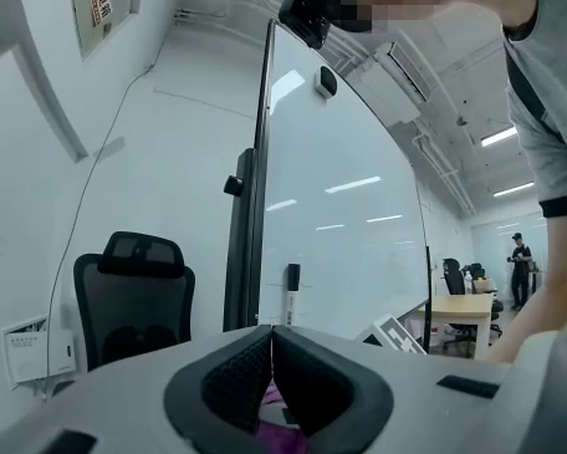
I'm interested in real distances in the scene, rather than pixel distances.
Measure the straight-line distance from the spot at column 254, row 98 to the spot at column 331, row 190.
1.513 m.
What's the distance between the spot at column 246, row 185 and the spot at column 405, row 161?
1.234 m.
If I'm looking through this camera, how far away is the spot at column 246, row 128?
1.338 m.
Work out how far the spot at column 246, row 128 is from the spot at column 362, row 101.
0.900 m.
